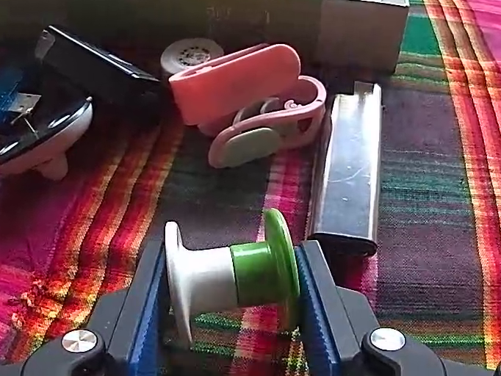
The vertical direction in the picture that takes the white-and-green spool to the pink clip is up.
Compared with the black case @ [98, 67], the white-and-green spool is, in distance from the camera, closer.
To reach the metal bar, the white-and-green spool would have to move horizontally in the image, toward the right.
